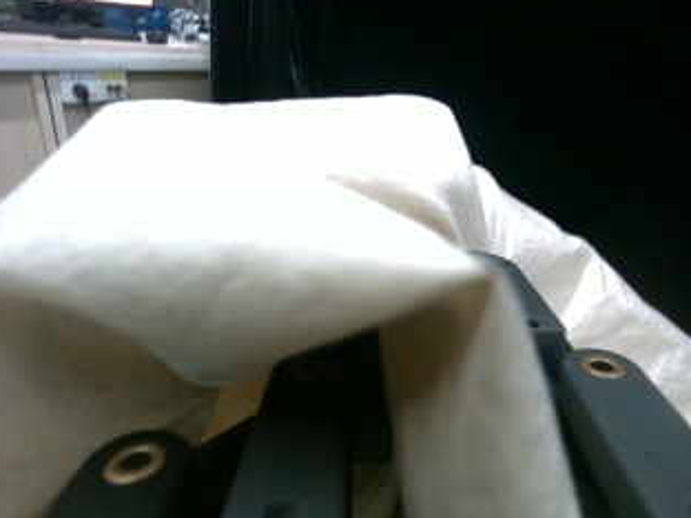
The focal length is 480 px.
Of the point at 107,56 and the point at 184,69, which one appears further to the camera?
the point at 184,69

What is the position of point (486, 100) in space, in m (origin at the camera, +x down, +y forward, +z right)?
(-0.345, 1.022, 0.307)

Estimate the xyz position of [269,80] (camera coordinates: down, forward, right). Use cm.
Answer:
(-47.4, 129.5, -20.0)

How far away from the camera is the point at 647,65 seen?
806mm

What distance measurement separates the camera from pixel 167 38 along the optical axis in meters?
1.646

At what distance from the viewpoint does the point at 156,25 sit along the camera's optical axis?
176.6cm

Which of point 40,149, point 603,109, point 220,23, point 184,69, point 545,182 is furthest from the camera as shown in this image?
point 184,69

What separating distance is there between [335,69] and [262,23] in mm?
214

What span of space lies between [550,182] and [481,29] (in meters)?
0.356

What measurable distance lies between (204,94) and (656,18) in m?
1.328

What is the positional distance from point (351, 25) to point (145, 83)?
68.9cm

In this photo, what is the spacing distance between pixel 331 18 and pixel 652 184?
0.860m

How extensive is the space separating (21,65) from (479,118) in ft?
3.762

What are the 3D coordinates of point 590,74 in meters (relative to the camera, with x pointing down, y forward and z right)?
(-0.352, 0.872, 0.466)

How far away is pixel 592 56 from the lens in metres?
0.863

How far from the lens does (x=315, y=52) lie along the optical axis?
128.3 cm

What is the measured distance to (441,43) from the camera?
1.058 m

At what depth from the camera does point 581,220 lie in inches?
37.05

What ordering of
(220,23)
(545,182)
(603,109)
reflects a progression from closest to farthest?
(603,109) < (545,182) < (220,23)

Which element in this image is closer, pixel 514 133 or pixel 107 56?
pixel 514 133

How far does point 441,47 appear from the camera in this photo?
1.061 metres

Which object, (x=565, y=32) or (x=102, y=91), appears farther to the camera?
(x=102, y=91)

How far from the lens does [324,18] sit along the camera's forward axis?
4.039 ft
